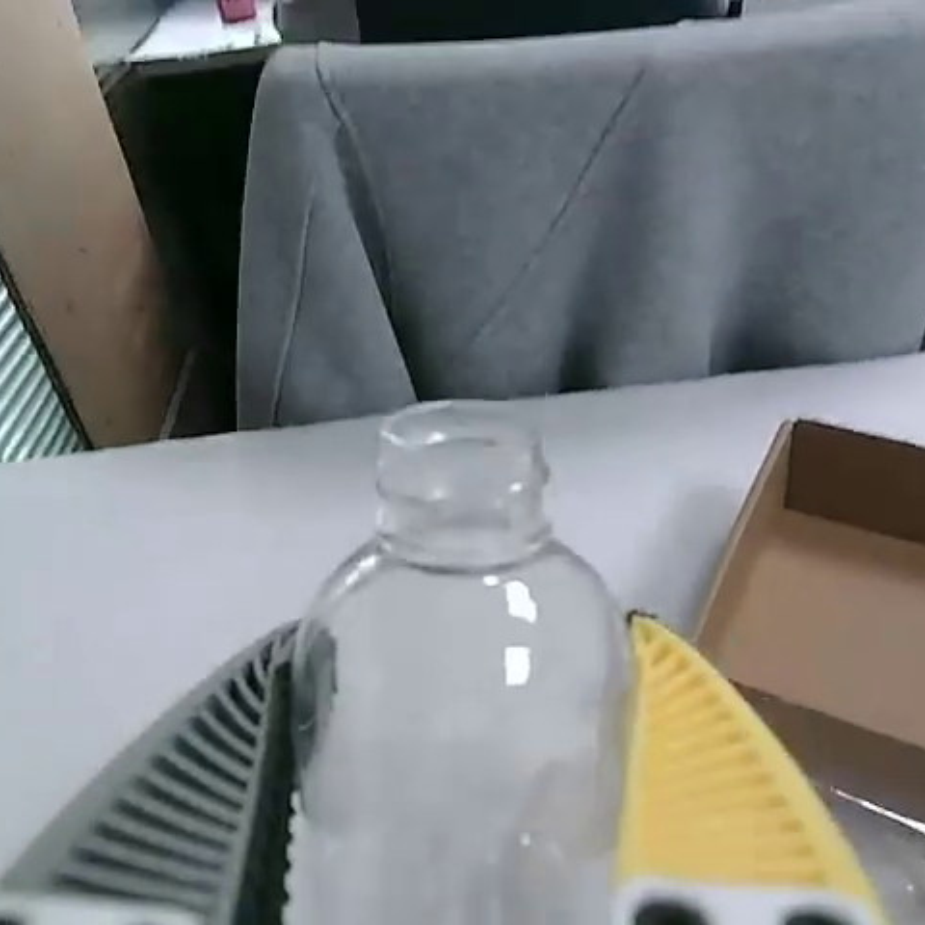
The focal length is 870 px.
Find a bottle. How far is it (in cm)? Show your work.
Location: (463, 665)
Endpoints: (293, 663), (629, 663)
Size in pixels = 629 − 293 = 336 px
Real size ≈ 5.1 cm
Depth = focal length × real size / size in pixels = 870 × 5.1 / 336 = 13.2 cm
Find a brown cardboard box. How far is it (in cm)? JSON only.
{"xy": [873, 611], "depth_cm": 37.1}
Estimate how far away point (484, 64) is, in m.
0.428
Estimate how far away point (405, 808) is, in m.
0.124
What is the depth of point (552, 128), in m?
0.435
